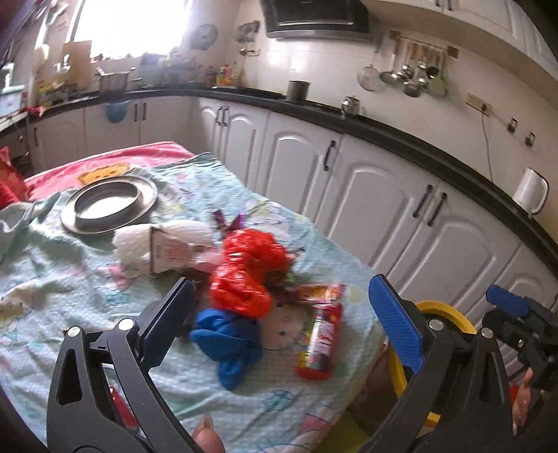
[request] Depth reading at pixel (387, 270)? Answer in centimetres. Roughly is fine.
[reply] 76 cm
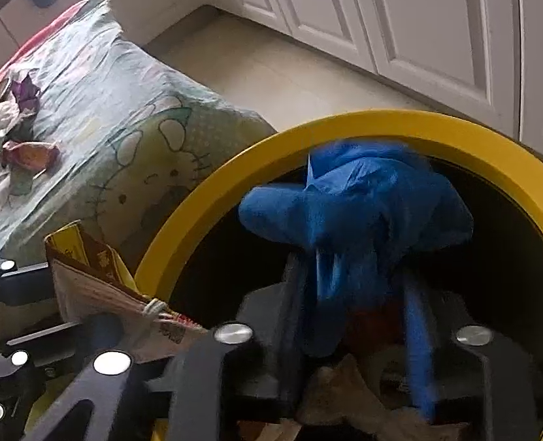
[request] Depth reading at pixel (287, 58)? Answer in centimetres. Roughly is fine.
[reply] 129 cm
